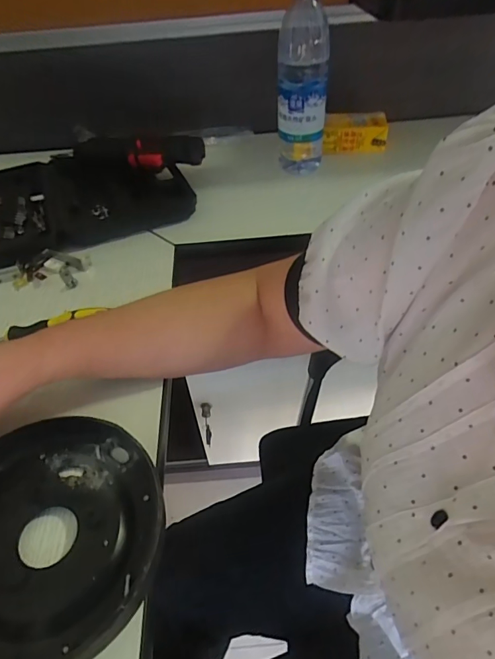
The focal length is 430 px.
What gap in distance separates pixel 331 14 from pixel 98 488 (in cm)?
65.3

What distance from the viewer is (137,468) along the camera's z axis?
0.317m

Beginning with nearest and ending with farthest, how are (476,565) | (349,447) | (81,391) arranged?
(476,565) → (81,391) → (349,447)

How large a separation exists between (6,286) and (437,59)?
67.0cm

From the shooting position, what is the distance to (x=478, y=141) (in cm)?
23.7

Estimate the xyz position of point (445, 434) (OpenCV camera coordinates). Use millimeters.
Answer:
(118, 63, 257)

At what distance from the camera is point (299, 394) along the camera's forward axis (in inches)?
33.03

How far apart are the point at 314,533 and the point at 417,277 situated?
1.117ft

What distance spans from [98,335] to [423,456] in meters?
0.244

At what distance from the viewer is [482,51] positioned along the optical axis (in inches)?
24.92

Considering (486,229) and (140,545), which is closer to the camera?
(486,229)

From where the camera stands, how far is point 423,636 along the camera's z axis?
0.232 metres

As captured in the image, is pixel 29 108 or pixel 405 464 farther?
pixel 29 108

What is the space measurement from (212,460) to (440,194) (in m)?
0.875

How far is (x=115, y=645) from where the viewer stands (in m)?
0.246

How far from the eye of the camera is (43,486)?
0.979 ft

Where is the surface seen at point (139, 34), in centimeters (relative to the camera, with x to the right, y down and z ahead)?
(-15.2, -41.7, 59.2)

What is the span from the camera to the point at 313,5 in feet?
1.619

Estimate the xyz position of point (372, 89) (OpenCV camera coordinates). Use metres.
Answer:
(0.184, -0.355, 0.625)

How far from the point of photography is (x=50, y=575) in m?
0.265

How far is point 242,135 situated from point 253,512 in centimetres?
57.5

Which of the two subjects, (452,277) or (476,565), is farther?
(452,277)

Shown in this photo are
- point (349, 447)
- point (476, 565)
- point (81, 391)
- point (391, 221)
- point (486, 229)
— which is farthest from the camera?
point (349, 447)
